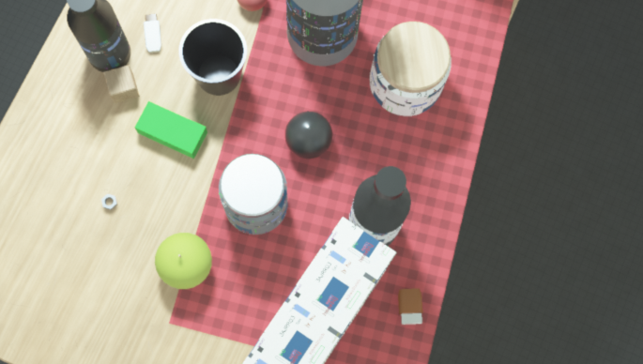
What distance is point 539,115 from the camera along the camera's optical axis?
2004mm

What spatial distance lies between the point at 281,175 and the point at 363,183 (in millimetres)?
98

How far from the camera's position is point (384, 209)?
974mm

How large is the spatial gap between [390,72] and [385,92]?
1.51 inches

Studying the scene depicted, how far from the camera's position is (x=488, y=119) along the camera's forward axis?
2.00m

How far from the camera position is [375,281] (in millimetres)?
920

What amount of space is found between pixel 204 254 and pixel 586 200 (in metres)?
1.11

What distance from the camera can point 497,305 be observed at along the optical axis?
1.91 metres

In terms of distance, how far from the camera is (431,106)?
1.18m

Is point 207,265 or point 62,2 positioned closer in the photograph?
point 207,265

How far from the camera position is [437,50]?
110.1cm

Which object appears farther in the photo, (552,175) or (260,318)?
(552,175)

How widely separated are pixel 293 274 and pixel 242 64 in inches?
9.87

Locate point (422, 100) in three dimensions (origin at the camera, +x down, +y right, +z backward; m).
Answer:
(-0.094, 0.118, -1.124)

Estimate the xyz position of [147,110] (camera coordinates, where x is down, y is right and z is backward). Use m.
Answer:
(-0.085, -0.206, -1.150)

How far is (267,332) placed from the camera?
906 mm
